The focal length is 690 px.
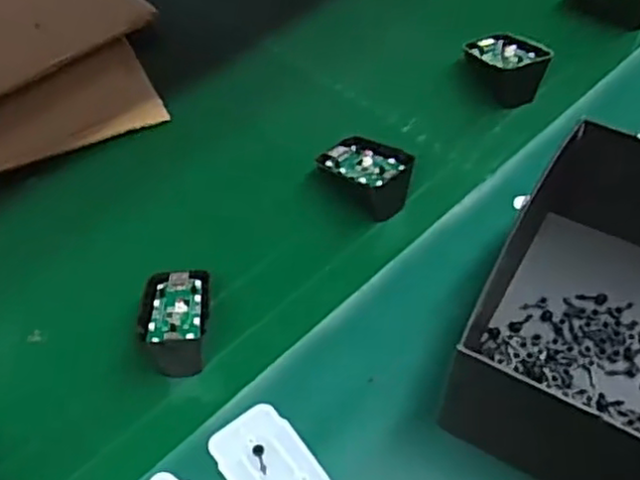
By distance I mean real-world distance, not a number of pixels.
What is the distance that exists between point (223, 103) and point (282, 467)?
313 millimetres

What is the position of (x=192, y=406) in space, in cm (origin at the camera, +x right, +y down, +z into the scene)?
(-7.9, 10.2, 41.8)

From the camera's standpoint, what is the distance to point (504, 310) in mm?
438

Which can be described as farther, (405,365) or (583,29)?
(583,29)

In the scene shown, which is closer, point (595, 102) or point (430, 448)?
point (430, 448)

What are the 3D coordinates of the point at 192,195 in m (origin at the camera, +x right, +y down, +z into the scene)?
(-0.096, -0.033, 0.518)

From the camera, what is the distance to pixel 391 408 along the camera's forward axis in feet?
1.314

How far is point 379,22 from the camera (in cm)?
64.1

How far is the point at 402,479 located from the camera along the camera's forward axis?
0.375 m

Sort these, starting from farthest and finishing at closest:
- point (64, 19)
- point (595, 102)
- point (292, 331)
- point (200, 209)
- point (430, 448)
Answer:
point (64, 19) → point (595, 102) → point (200, 209) → point (292, 331) → point (430, 448)

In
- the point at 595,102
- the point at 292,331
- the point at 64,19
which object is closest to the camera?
the point at 292,331

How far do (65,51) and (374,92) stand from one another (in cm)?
28.1

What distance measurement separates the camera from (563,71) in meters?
0.600

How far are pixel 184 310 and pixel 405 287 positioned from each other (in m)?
0.138

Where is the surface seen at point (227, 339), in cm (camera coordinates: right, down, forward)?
(-6.0, 6.5, 44.5)

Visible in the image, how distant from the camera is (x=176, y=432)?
1.337 ft

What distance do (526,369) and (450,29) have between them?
1.129 feet

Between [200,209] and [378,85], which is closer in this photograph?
[200,209]

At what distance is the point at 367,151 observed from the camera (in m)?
0.507

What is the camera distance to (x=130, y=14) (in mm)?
637

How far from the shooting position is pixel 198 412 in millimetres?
415

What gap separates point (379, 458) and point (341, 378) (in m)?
0.052

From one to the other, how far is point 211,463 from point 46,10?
1.551 feet
